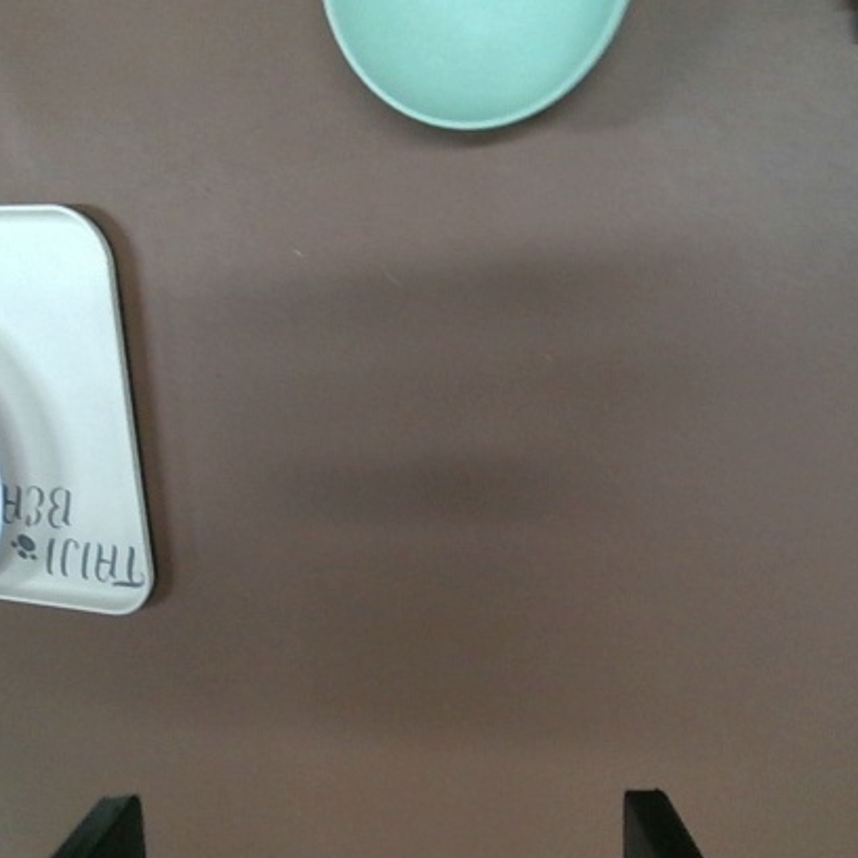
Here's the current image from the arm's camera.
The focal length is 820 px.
To point directly at the plate at <461, 64>, which way does the arm need to shift in the wrist camera view, upward or downward?
up
By how much, and which way, is the plate at <461, 64> off to the side of the gripper? I need it in inches.
0.9 to the right
